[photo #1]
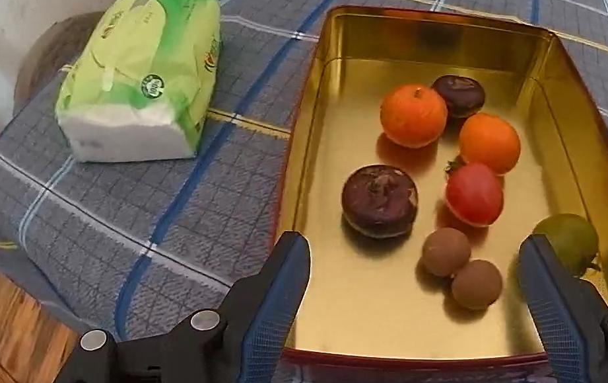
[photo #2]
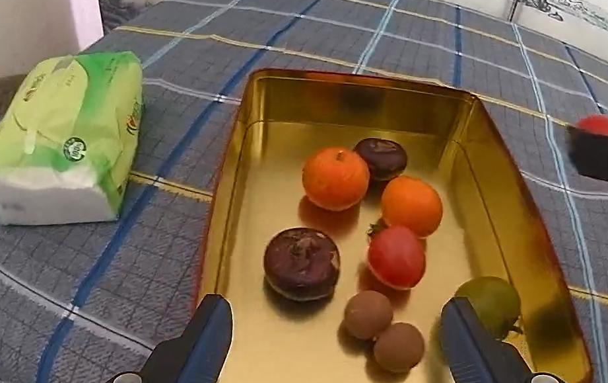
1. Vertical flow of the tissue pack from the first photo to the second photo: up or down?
down
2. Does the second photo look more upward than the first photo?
yes
